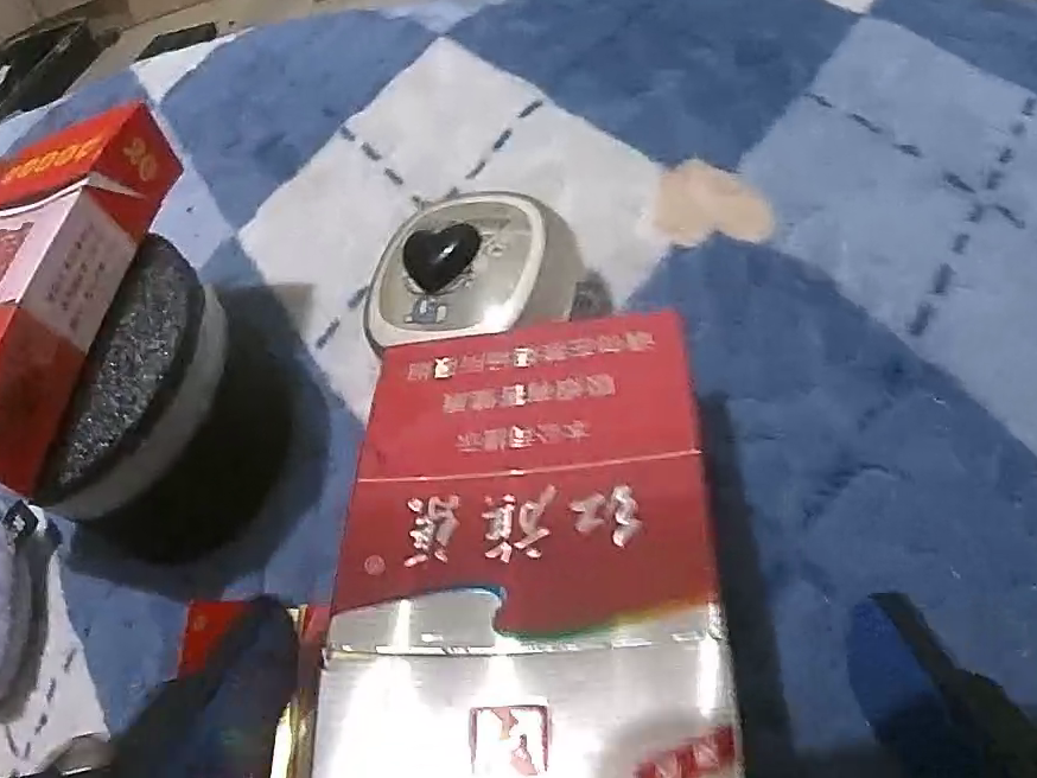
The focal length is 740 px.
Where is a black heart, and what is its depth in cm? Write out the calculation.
Location: (444, 253)
Opposite edges: (412, 278), (467, 223)
Apparent span = sqrt((467 - 412)^2 + (278 - 223)^2) = 78 px
True span ≈ 1.8 cm
Depth = focal length * true span / apparent span = 740 * 1.8 / 78 = 17.1 cm
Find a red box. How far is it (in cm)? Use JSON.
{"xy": [2, 307], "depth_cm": 12.6}
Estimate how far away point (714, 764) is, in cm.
8.9
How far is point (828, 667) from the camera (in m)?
0.133
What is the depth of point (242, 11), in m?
1.401
